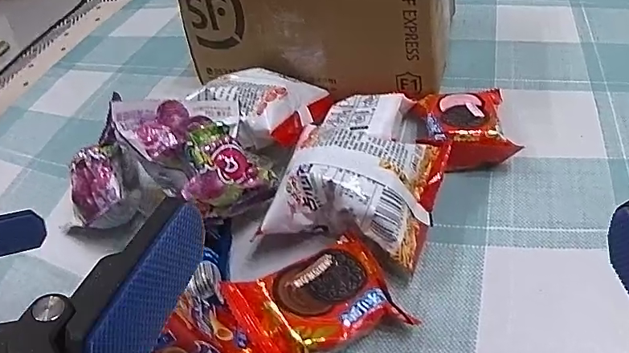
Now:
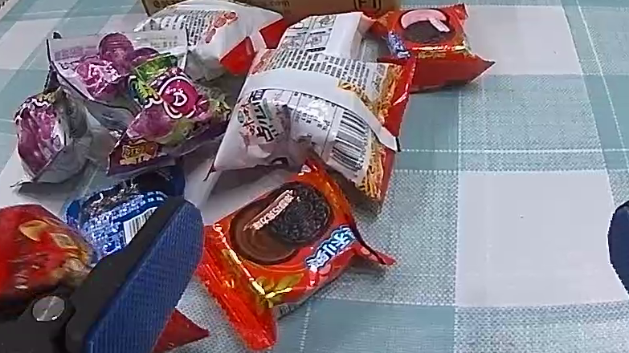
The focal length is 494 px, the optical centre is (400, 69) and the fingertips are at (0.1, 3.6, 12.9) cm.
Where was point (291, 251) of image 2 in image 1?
[327, 307]
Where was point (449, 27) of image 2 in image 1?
[484, 112]
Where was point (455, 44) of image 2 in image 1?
[488, 129]
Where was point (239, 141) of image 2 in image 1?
[286, 209]
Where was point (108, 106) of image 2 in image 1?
[164, 167]
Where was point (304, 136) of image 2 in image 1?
[346, 209]
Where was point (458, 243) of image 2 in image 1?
[480, 311]
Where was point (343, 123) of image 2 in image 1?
[382, 199]
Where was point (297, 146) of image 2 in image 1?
[339, 216]
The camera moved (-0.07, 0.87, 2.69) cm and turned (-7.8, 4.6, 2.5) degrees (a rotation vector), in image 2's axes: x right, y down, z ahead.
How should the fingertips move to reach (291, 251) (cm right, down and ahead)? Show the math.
Same point in image 1: (327, 307)
Lens distortion: too large to triangulate
Estimated depth ≈ 21.3 cm
Right of the camera ≈ -5.1 cm
Down from the camera ≈ 8.4 cm
Offset = (right, down, depth) − fingertips = (-5.1, 8.4, 21.3) − (0.1, 3.6, 12.9) = (-5.2, 4.8, 8.4) cm
If I closed now, would that point be between the fingertips? no
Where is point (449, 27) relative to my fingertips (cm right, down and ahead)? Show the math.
Same point in image 1: (484, 112)
Lens distortion: small
Without the rotation = (484, 112) rotated by (7.8, -4.6, -2.5) degrees = (444, 42)
Shift in y = 42 − 27 = 15 px
Pixels from centre = 42 − 69 = -27 px
Depth = (focal length × move down − pixels from centre × move ahead) ÷ shift = (494 × 0.87 − (-27) × 2.69) ÷ 15 = (429.78 − (-72.63)) ÷ 15 = 502.41 ÷ 15 = 33.5 cm
Right of the camera = (x − centre x) × depth ÷ focal length = (449 − 400) × 33.5 ÷ 494 = 3.3 cm
Down from the camera = (y − centre y) × depth ÷ focal length = (27 − 69) × 33.5 ÷ 494 = -2.8 cm
Offset = (right, down, depth) − fingertips = (3.3, -2.8, 33.5) − (0.1, 3.6, 12.9) = (3.2, -6.4, 20.6) cm
If I closed now, would that point be between the fingertips? no
